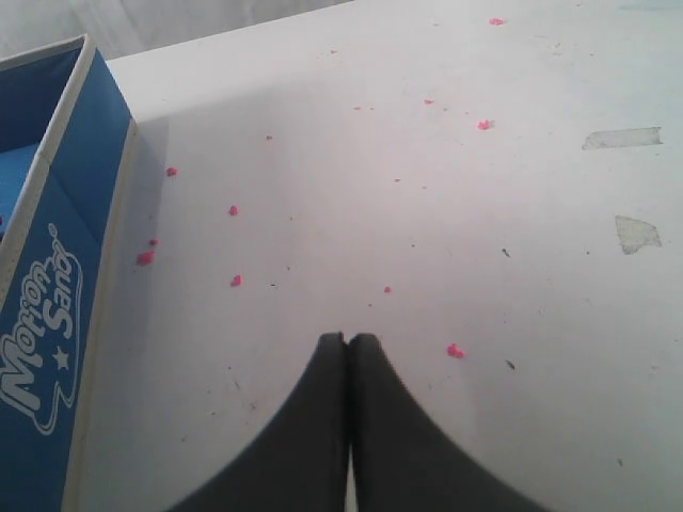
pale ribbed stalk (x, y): Not in the image
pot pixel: Not found
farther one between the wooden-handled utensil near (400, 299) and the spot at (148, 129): No wooden-handled utensil visible
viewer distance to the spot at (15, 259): 220 mm
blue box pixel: (53, 268)
